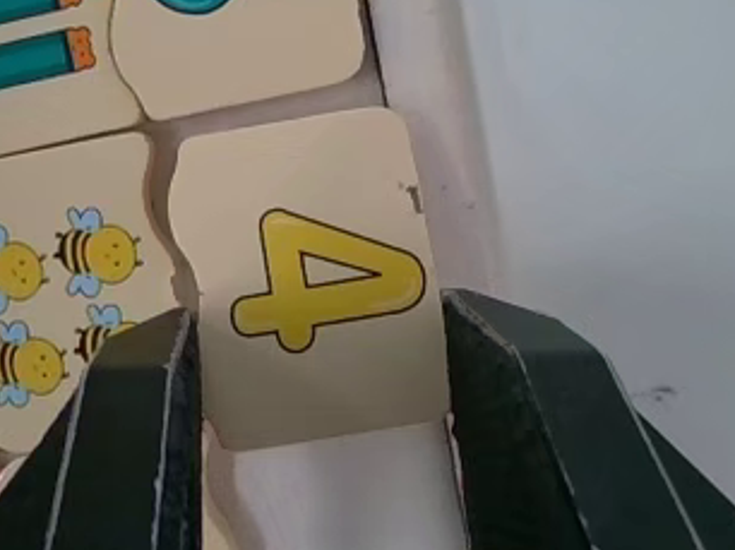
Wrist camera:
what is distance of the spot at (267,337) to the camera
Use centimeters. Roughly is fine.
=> It's about 10 cm away.
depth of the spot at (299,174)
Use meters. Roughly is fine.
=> Its depth is about 0.10 m.
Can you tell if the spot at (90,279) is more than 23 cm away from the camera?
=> no
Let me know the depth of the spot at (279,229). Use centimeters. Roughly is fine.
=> Depth: 10 cm.
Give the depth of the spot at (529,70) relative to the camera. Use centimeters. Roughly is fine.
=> Roughly 11 cm.
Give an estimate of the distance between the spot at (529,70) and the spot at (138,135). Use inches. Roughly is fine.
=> Straight line: 2 in.
